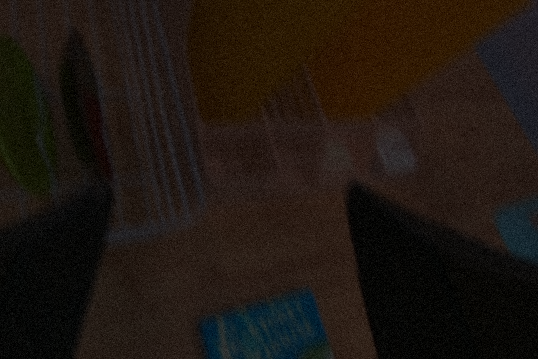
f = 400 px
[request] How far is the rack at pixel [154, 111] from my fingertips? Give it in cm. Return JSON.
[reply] {"value_cm": 38.0}
